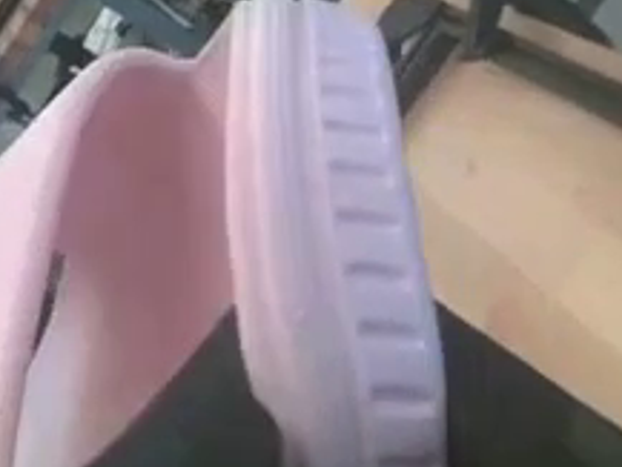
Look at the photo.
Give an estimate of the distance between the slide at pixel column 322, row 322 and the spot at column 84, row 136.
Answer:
8.0 cm
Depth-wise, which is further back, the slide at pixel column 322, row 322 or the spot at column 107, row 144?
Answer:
the spot at column 107, row 144
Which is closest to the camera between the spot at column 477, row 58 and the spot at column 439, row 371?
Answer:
the spot at column 439, row 371
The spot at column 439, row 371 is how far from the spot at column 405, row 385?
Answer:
0.3 cm
